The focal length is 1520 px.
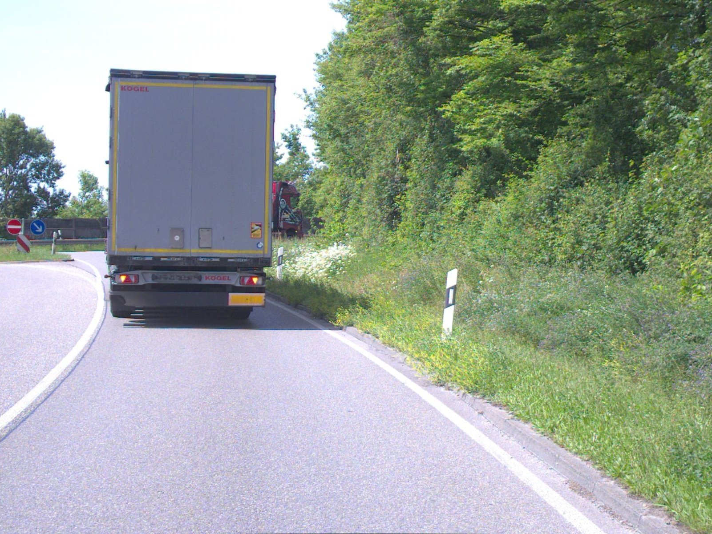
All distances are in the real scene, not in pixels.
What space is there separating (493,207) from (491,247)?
2.08m

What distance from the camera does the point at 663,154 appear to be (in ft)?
86.1

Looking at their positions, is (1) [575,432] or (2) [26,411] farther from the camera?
(2) [26,411]

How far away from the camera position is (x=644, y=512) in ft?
26.5

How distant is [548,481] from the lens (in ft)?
31.2

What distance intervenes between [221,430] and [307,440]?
83 cm

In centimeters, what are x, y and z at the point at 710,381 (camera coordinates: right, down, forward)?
(292, 93, 1255)

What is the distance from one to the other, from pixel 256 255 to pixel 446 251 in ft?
45.7

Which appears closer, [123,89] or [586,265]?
[123,89]

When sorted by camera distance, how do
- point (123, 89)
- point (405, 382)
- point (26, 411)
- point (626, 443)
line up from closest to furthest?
1. point (626, 443)
2. point (26, 411)
3. point (405, 382)
4. point (123, 89)

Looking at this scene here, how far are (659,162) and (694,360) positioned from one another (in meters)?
8.54

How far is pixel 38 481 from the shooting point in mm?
9305

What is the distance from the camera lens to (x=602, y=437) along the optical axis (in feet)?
34.2

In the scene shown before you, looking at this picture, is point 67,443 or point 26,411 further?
point 26,411

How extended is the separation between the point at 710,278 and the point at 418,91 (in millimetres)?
22576

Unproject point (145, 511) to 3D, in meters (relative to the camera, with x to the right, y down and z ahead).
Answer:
(-1.16, 1.34, 8.41)

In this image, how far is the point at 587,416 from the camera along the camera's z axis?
36.0 ft

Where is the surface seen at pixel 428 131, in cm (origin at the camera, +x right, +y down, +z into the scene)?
(203, -377, 4292)

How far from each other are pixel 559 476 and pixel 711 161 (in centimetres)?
1201

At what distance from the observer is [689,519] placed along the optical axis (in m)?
7.62

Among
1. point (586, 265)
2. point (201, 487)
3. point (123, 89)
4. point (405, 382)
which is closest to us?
point (201, 487)

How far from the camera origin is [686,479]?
332 inches

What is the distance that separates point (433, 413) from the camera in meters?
13.2
